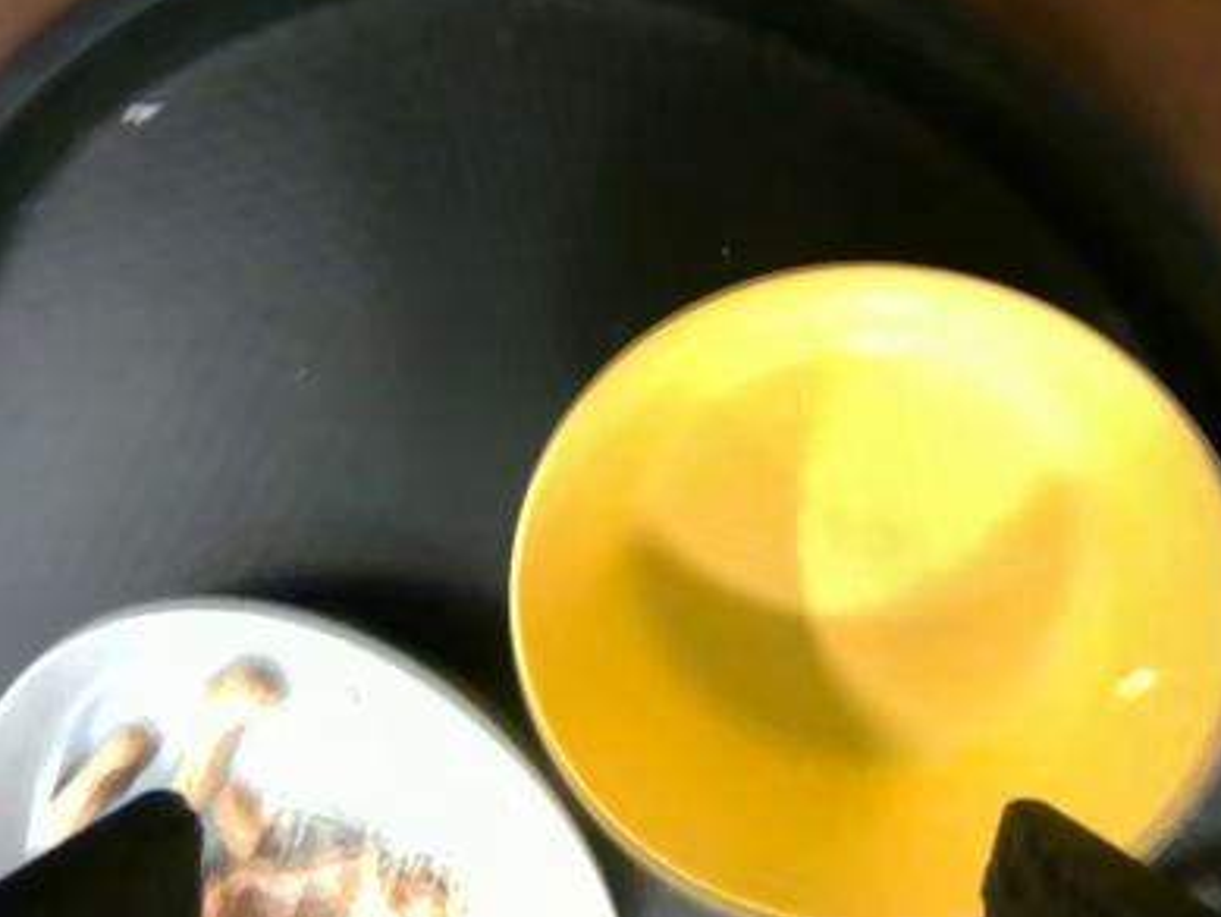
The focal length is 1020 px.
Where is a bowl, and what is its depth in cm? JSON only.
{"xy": [886, 582], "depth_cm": 21.4}
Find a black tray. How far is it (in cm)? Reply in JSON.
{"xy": [271, 252], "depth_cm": 23.6}
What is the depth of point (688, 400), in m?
0.20
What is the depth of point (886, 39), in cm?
18.7
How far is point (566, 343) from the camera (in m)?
0.22
